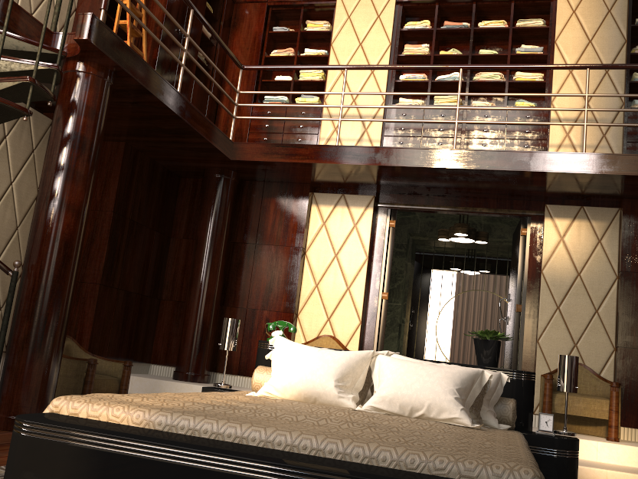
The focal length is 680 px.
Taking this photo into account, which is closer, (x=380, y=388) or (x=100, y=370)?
(x=380, y=388)

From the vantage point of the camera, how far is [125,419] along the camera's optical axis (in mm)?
2003

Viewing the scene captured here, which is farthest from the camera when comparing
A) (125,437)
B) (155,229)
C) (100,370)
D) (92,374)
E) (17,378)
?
(155,229)

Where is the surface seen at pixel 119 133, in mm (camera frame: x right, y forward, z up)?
(-1634, 5527, 864)

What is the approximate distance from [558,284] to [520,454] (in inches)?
155

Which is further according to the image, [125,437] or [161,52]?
[161,52]

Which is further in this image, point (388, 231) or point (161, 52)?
point (388, 231)

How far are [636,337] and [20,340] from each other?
14.7 feet

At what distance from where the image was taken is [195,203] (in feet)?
21.7

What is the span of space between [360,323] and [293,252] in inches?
35.1

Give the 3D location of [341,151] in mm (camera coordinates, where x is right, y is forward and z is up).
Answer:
(191, 5652, 734)

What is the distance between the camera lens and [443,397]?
9.47 feet

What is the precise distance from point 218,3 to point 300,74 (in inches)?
45.3

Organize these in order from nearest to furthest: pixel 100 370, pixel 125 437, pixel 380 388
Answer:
pixel 125 437
pixel 380 388
pixel 100 370

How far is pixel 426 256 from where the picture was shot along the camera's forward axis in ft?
26.2

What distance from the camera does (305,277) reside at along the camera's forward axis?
629cm

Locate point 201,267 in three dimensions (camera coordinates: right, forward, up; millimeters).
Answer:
(-1053, 6052, -253)

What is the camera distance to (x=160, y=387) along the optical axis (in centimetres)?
563

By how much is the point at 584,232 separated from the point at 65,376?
4.22 meters

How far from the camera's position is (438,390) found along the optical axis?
2909mm

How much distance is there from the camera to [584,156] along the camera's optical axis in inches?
203

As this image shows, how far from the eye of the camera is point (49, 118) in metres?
5.14

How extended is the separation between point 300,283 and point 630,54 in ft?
11.9
